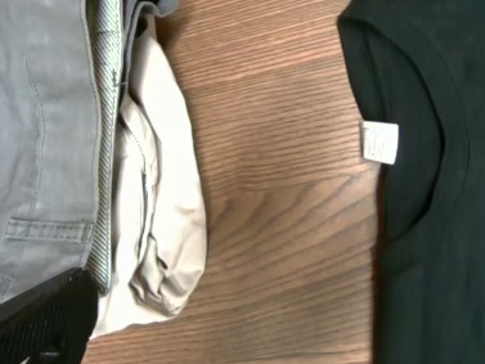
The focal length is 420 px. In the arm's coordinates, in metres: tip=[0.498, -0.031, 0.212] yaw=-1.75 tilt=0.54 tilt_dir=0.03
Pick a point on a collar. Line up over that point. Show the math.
Collar: pixel (400, 106)
Spot straight below the gripper: (332, 210)
Error right in the image ≈ 0.048 m
Error up in the image ≈ 0.076 m
Image right, in the arm's axes = (cos(yaw), sin(yaw)) = (cos(-1.75), sin(-1.75)) = (-0.178, -0.984)
Image up, in the arm's axes = (-sin(yaw), cos(yaw)) = (0.984, -0.178)
Move = error right × image right + error up × image up = 0.048 × (-0.178, -0.984) + 0.076 × (0.984, -0.178) = (0.066, -0.061) m
Goal = tip + move = (0.498, -0.031) + (0.066, -0.061) = (0.564, -0.092) m
Distance to move = √(0.066² + (-0.061)²) = 0.090 m
Already lined up (within 0.02 m)? 0.090 ≥ 0.02, so no
